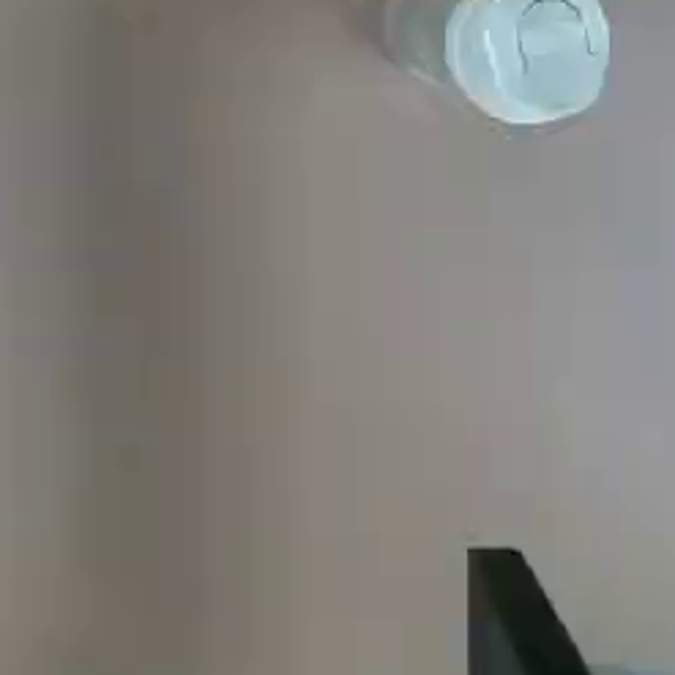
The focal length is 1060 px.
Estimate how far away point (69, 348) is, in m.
0.670
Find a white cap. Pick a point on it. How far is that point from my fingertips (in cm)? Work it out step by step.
Where the fingertips would meet: pixel (172, 558), depth ≈ 15.6 cm
White cap: pixel (528, 39), depth ≈ 38.2 cm
Ahead = object depth - fingertip depth = 38.2 - 15.6 = 22.6 cm
Right of the fingertips ≈ 11.6 cm
Down from the fingertips ≈ -10.8 cm
Total distance = √(ahead² + right² + down²) = √(22.6² + 11.6² + (-10.8)²) = 27.6 cm
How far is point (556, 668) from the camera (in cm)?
10.8
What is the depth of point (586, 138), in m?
0.639
